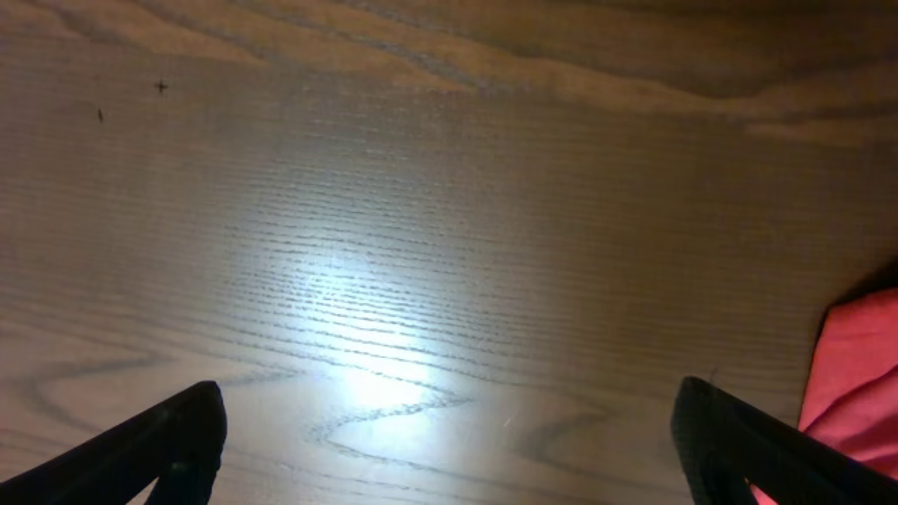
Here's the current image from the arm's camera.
the coral-red garment seen at 849,408 along-axis offset from the gripper tips	137 mm
L/R of the coral-red garment seen at 849,408 w.r.t. gripper	Right
